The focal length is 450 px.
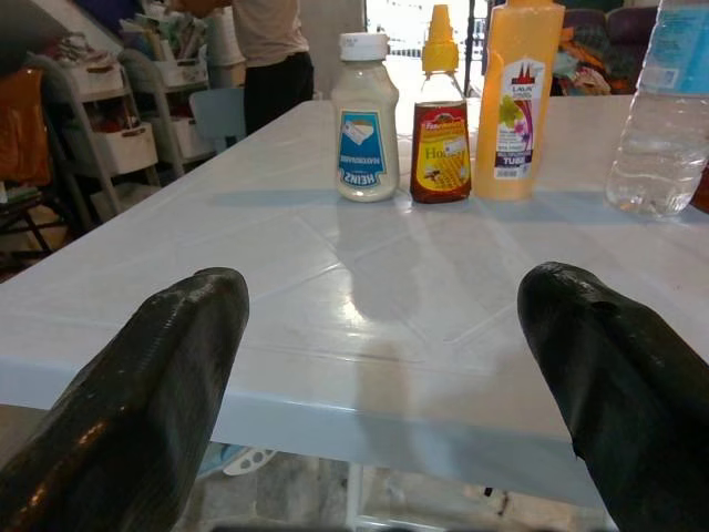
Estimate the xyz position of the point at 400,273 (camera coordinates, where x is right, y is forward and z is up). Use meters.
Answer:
(0.029, 0.314, -0.007)

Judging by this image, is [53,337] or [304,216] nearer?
[53,337]

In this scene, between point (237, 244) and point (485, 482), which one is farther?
point (237, 244)

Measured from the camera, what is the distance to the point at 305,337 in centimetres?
25.9

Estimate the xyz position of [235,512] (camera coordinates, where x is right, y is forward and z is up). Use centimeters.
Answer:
(-24.9, 90.6, -50.5)

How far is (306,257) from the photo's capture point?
34.0 cm

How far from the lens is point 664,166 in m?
0.348

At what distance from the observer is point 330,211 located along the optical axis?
1.349ft

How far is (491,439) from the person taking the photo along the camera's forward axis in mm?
201

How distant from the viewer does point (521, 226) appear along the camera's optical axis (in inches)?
14.32

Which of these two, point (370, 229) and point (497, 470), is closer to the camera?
point (497, 470)

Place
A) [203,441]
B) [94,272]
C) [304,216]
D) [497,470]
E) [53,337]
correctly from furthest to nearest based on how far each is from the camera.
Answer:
[304,216] > [94,272] > [53,337] > [497,470] > [203,441]

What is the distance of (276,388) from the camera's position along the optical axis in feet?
0.745

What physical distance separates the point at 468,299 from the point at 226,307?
213 millimetres

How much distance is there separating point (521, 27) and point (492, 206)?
0.141m

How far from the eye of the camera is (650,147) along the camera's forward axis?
0.348 m

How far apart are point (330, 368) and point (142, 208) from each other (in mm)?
303

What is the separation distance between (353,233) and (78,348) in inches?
8.16

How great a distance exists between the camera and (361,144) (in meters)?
0.392

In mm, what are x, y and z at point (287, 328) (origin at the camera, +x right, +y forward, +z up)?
(-42, 266, -39)

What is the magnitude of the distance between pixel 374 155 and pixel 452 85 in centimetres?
8.5

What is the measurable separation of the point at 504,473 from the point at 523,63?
29.4 centimetres

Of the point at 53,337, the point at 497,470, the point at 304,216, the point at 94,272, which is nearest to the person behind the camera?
the point at 497,470
